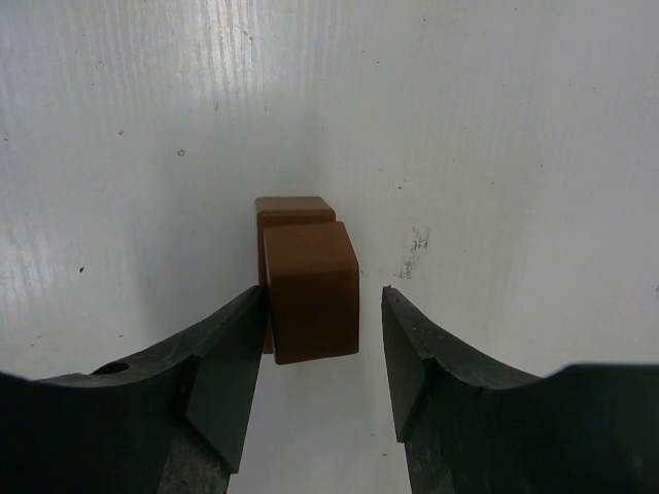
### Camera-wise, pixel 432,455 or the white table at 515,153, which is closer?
pixel 432,455

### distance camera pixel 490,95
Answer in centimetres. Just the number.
18.3

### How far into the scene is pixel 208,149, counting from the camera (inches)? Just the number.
6.4

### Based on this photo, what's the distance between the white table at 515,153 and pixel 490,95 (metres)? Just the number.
0.031

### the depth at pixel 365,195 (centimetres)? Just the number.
18.3

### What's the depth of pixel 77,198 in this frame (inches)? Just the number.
6.2

